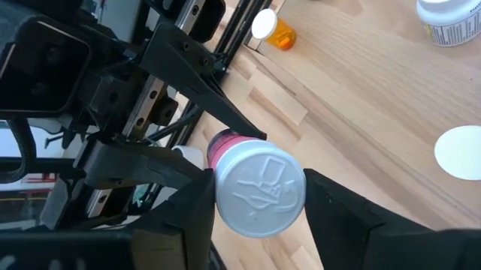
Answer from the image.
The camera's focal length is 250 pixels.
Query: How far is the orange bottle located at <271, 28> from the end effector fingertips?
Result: 0.310 m
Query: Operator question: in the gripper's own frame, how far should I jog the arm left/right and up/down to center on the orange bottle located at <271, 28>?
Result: right 0.039 m; up 0.080 m
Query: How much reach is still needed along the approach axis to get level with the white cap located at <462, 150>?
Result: 0.089 m
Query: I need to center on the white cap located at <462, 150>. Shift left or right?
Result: right
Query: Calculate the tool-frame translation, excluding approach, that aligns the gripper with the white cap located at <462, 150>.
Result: right 0.176 m; down 0.026 m
